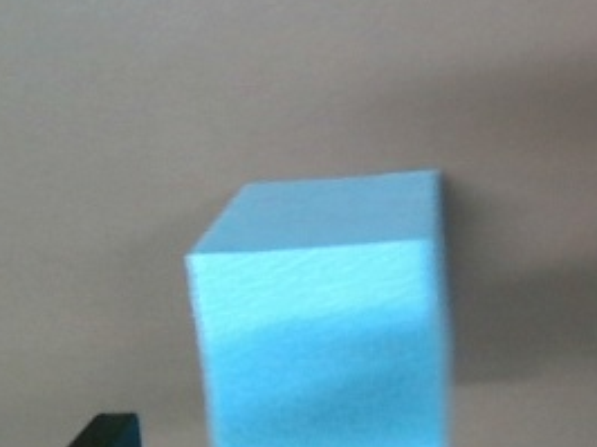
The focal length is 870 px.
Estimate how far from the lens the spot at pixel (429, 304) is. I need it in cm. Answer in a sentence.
The camera is 20.4 centimetres from the spot at pixel (429, 304).
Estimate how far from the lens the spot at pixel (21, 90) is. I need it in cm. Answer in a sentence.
The camera is 28.2 centimetres from the spot at pixel (21, 90).
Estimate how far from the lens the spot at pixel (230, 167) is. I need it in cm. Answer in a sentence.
The camera is 27.8 centimetres from the spot at pixel (230, 167).
